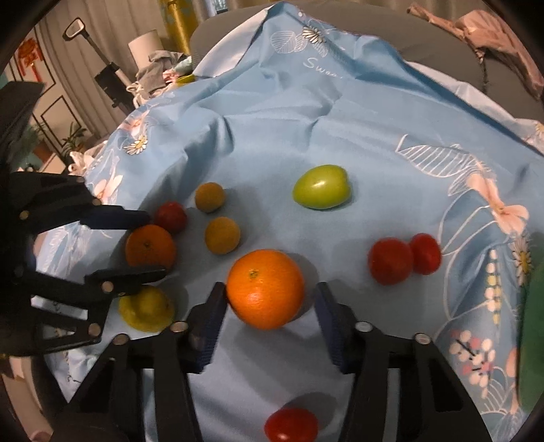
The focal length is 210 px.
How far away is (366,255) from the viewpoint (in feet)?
0.443

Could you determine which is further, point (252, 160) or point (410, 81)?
point (410, 81)

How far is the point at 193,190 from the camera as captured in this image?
0.192 m

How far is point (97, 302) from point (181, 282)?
7.1 centimetres

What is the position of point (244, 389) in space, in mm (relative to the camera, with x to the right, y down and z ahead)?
(-16, 95, 101)

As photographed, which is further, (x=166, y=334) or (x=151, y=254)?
(x=151, y=254)

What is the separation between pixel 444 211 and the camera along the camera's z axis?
0.433 ft

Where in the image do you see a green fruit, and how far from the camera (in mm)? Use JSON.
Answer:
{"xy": [321, 186], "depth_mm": 141}

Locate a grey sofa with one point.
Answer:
[374,27]

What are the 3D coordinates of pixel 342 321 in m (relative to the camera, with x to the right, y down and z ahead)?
(0.030, 0.038, 0.080)

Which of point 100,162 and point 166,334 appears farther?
point 100,162

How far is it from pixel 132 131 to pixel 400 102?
1.577ft

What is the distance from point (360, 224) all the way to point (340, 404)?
126mm

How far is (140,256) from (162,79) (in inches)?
24.98

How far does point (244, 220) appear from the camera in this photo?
16.7cm

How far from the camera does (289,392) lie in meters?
0.097

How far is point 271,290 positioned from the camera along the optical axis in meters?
0.099

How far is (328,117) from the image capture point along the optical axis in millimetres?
177

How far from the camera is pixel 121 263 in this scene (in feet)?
0.445

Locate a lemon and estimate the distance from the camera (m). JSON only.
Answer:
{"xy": [146, 308], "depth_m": 0.110}
